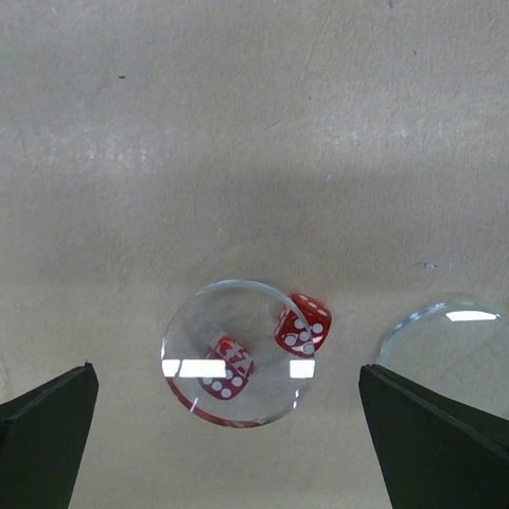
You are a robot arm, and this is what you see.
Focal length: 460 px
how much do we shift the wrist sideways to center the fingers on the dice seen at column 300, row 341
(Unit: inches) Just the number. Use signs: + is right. +1.1
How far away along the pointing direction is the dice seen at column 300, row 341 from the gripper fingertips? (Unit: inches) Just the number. 0.9
